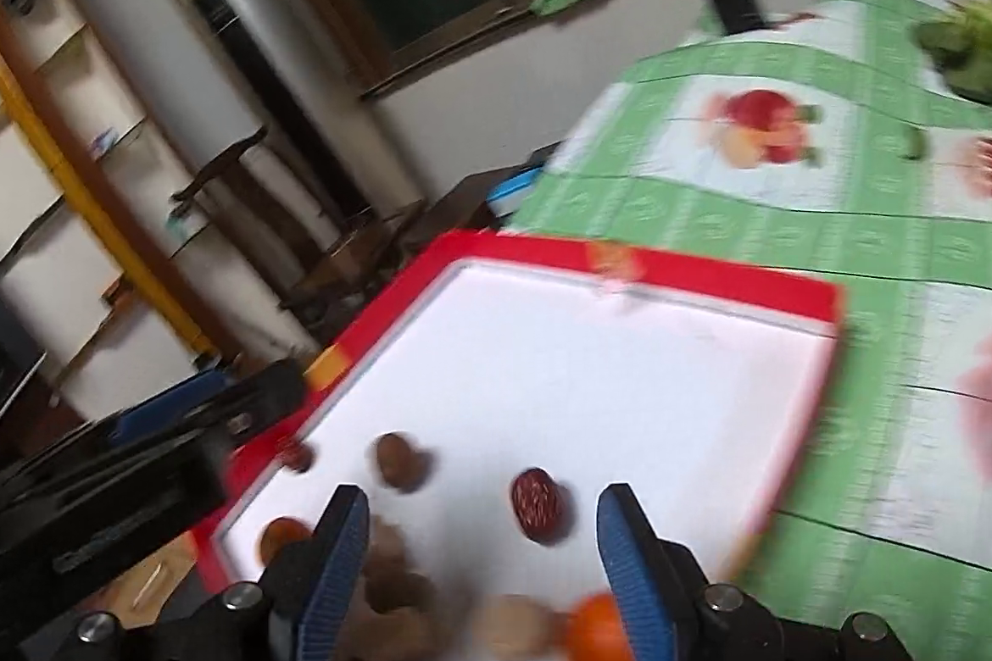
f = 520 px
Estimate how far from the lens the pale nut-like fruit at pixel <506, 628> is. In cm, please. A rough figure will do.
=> Around 15 cm.
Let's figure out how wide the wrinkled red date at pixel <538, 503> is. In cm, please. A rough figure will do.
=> Around 2 cm.
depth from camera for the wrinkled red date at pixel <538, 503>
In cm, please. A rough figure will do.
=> Around 18 cm.
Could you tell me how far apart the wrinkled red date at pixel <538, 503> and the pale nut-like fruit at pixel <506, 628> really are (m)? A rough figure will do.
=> Around 0.05 m.
